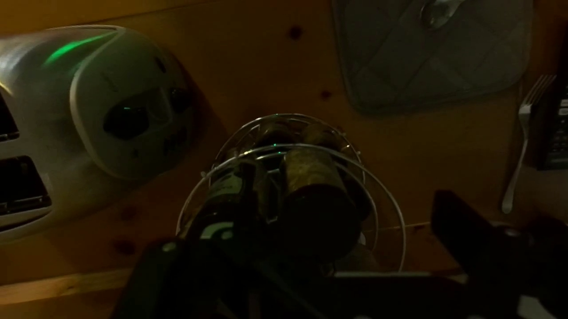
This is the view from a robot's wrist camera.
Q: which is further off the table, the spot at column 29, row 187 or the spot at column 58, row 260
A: The spot at column 29, row 187.
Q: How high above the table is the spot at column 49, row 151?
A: 0.180 m.
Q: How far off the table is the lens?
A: 0.392 m.
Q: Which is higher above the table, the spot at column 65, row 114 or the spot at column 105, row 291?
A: The spot at column 65, row 114.
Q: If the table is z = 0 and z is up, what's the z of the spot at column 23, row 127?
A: 0.180 m.
